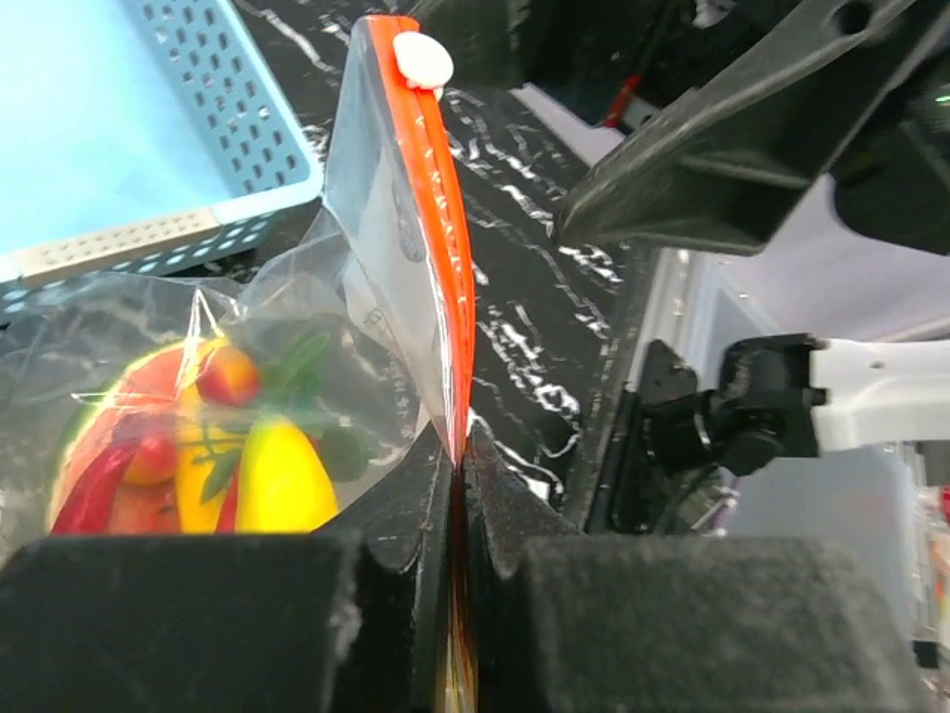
If the basket at column 156, row 152 were pushed a little toward the left edge of the frame, would it get farther from the centre? Answer in JSON.
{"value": "yes"}
Assuming grippers parked at each side edge of the image and the closer one picks things up, will the left gripper pick up the basket at column 156, row 152? Answer in JSON.
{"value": "yes"}
